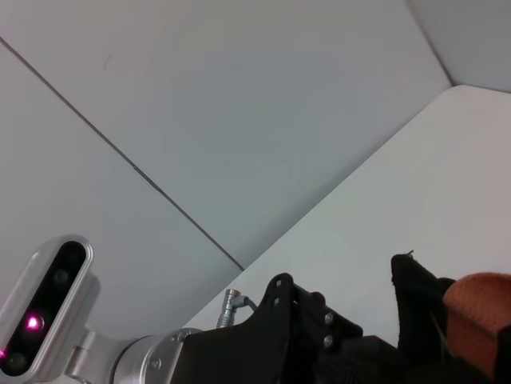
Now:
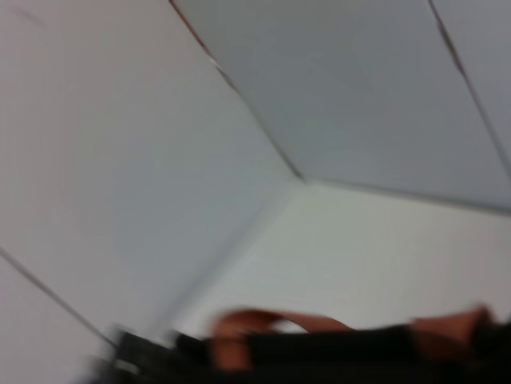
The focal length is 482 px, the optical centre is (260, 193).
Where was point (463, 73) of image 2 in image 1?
out of view
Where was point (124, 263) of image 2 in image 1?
[243, 162]
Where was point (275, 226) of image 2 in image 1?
[415, 129]
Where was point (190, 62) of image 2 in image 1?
out of view
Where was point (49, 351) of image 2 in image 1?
[167, 245]
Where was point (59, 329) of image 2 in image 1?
[177, 224]
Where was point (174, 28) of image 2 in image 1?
out of view
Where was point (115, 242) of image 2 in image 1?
[235, 138]
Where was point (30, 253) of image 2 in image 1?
[149, 145]
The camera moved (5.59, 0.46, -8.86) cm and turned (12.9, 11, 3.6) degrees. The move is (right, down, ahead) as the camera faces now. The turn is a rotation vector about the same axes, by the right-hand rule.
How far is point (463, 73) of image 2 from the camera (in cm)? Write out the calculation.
In image 1: out of view, so can't triangulate
Estimated depth ~ 41.5 cm
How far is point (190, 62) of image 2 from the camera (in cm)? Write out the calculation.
In image 1: out of view, so can't triangulate
Estimated depth ~ 70.5 cm
